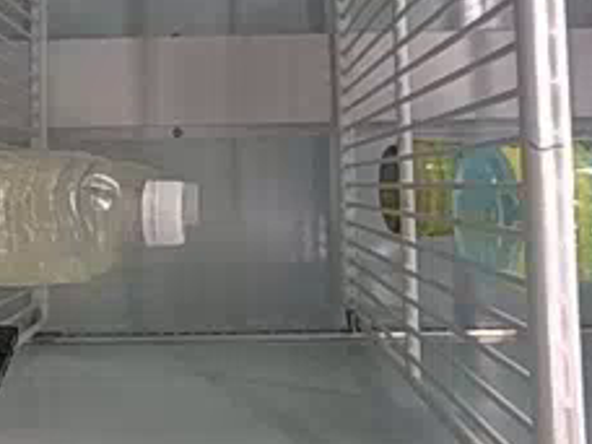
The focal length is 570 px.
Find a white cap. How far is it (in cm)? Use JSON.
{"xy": [172, 198], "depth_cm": 25.3}
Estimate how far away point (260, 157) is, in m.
0.545
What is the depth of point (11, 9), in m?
0.522
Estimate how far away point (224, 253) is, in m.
0.540
